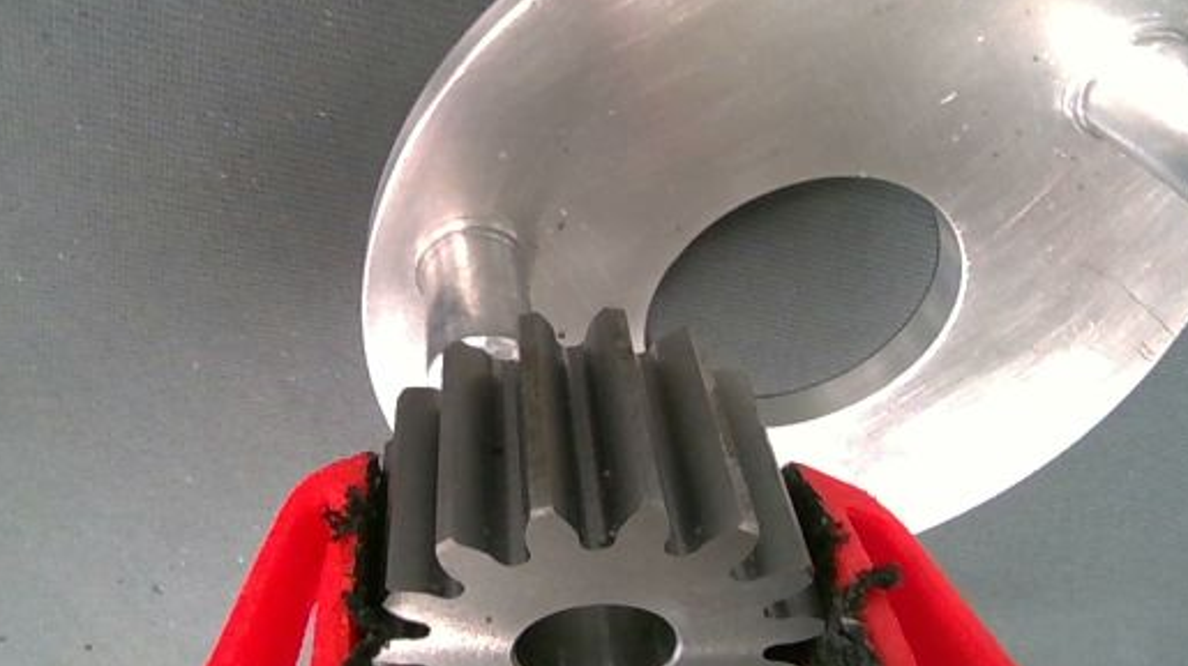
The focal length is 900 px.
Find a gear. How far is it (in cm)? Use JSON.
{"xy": [600, 565], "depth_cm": 7.4}
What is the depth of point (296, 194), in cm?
12.8
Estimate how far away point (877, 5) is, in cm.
11.3
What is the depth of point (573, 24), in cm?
11.1
